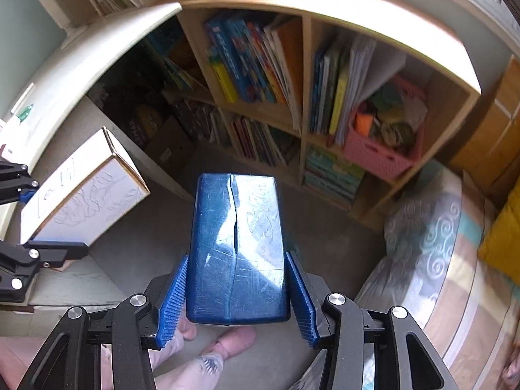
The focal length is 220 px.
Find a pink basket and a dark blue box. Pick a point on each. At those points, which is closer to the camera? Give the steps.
Pink basket: pixel (380, 155), depth ≈ 41.4 cm
Dark blue box: pixel (236, 253), depth ≈ 11.2 cm
Depths: 11.2 < 41.4
Closer to the camera: dark blue box
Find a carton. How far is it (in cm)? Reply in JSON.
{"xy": [82, 198], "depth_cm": 11.9}
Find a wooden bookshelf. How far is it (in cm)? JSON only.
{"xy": [303, 86], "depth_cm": 39.5}
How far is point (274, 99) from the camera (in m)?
0.596
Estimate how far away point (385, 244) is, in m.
0.753
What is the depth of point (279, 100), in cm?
59.3
